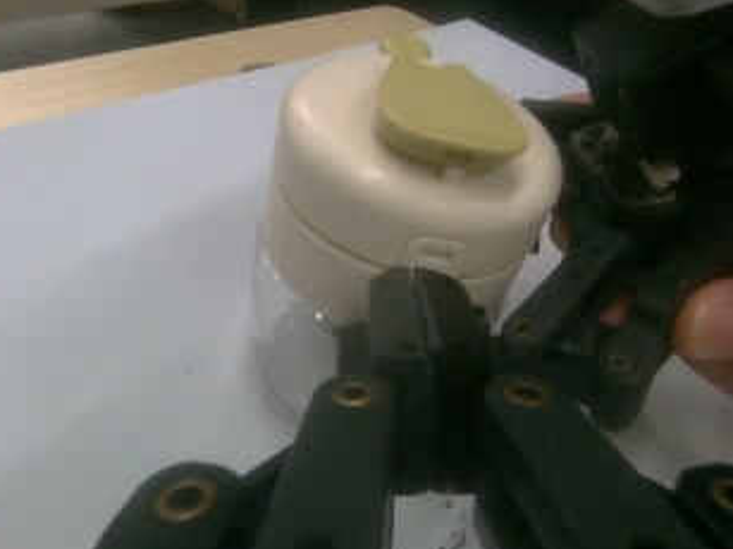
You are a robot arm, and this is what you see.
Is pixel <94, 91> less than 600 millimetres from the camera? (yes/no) Yes
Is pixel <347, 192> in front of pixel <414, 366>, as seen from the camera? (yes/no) No
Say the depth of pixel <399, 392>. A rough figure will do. I'd say 77 millimetres.
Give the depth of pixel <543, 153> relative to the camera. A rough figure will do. About 131 millimetres.
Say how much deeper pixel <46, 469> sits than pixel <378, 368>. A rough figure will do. Roughly 89 millimetres.
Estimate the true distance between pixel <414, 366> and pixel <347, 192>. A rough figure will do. Roughly 53 millimetres.
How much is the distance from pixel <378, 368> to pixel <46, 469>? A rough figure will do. Straight line: 147 millimetres.
